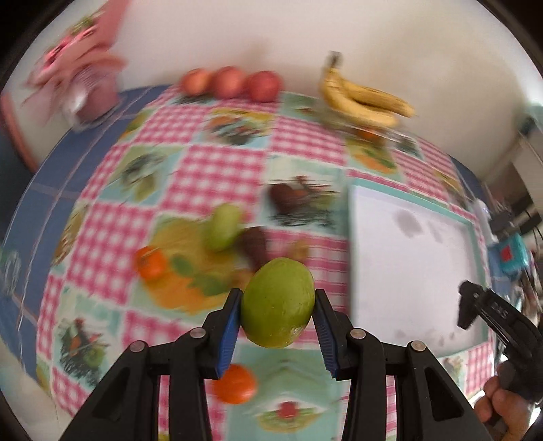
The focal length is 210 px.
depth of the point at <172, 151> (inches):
10.5
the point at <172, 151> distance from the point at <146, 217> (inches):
4.6
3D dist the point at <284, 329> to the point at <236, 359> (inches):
4.4
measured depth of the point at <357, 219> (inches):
10.0
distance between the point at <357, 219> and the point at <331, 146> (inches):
5.4
